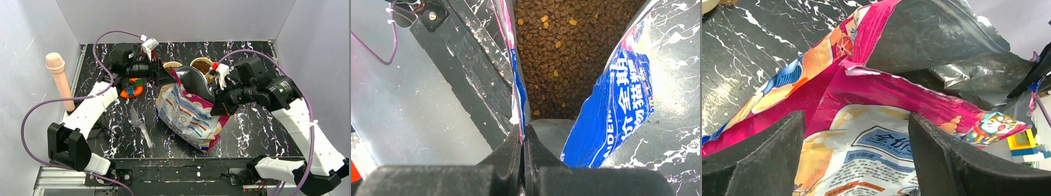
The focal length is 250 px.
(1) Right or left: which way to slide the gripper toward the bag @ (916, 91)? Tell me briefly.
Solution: Hmm, right.
